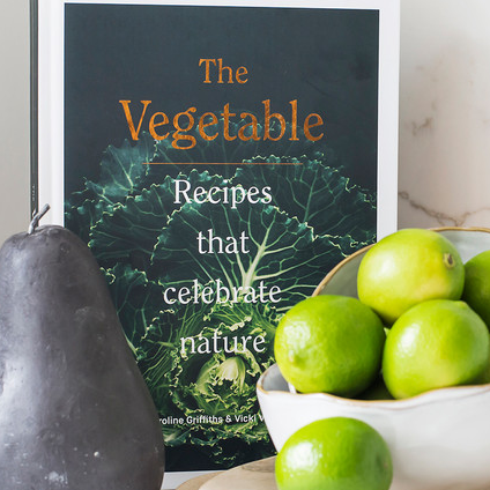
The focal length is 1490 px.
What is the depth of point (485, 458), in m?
0.693
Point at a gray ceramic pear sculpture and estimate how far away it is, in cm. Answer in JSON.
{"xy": [54, 402], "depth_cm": 71.0}
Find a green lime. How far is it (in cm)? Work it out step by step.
Location: (334, 469)
Edge pixels: (274, 479), (392, 460)
Size in pixels = √((392 − 274)² + (479 − 460)²) = 120 px
True size ≈ 5.4 cm
Distance from the camera = focal length × true size ÷ size in pixels = 1490 × 5.4 ÷ 120 = 67.1 cm
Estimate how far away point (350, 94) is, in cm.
84.0
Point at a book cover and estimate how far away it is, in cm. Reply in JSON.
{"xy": [215, 175], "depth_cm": 82.4}
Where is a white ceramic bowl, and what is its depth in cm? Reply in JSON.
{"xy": [447, 417], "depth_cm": 68.1}
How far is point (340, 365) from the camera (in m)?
0.700
